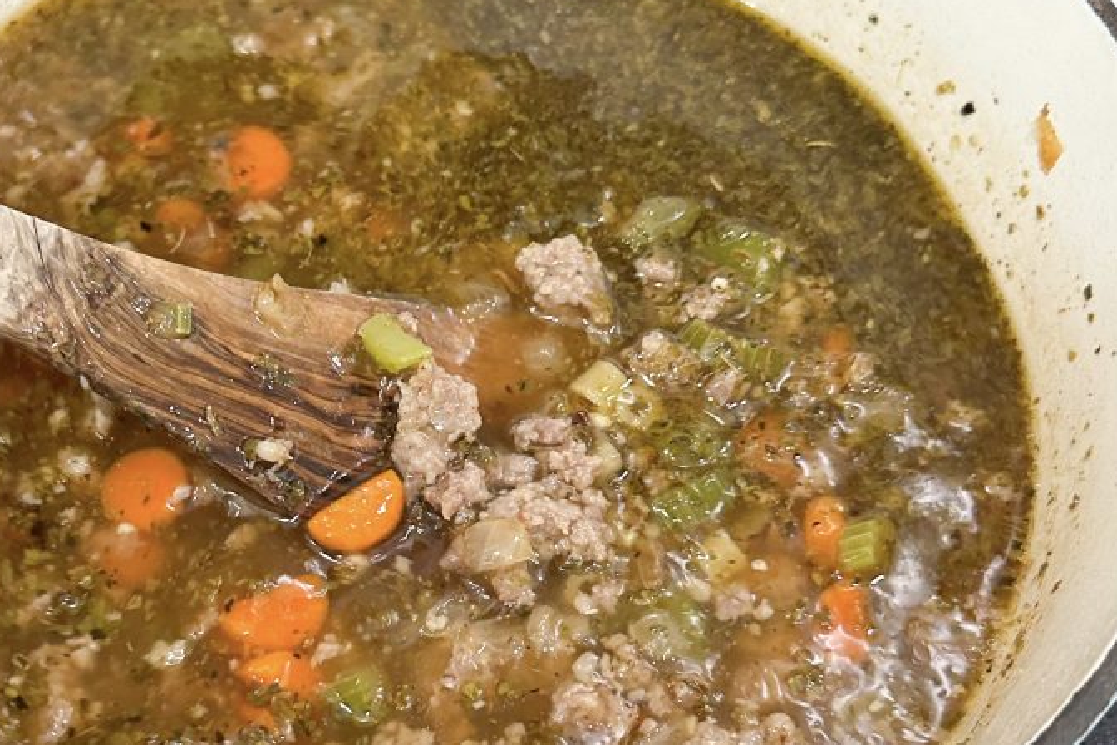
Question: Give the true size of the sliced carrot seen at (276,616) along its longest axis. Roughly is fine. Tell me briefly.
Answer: About 2 centimetres, I think.

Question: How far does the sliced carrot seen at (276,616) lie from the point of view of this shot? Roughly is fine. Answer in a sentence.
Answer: Its depth is about 50 centimetres.

